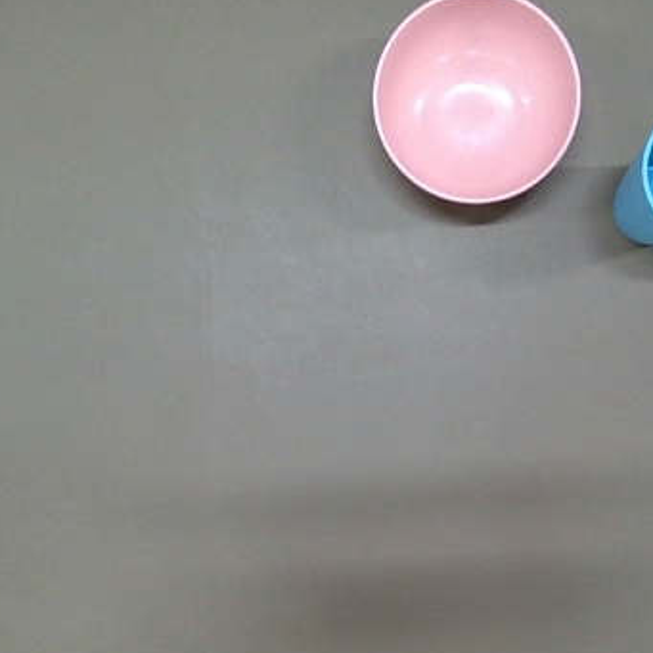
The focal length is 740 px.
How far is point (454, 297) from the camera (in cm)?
54.8
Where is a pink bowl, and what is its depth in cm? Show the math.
Location: (475, 92)
Opposite edges: (374, 95), (579, 95)
Apparent size = 579 − 374 = 205 px
Physical size ≈ 13.4 cm
Distance = focal length × physical size ÷ apparent size = 740 × 13.4 ÷ 205 = 48.4 cm
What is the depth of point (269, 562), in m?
0.571
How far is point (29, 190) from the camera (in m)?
0.547
